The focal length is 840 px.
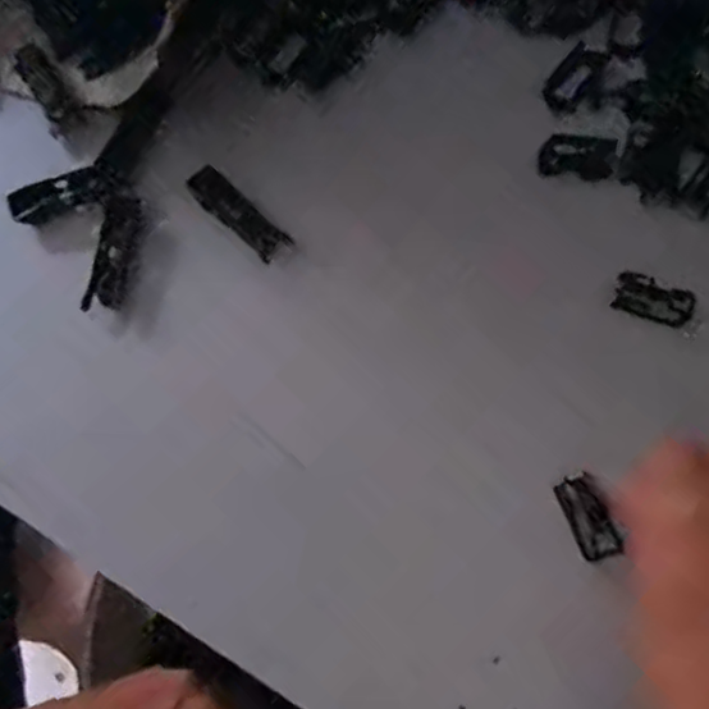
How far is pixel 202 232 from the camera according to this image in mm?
464

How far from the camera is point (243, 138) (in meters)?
0.47

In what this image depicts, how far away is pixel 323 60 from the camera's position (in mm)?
468

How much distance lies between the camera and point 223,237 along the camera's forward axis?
465 millimetres

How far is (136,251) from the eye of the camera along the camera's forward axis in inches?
17.94

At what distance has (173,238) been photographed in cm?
46.2

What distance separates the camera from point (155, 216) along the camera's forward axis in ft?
1.52

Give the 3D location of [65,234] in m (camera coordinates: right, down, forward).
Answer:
(-0.157, -0.065, 0.454)

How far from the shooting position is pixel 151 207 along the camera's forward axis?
0.46 meters

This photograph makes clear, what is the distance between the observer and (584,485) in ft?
1.32
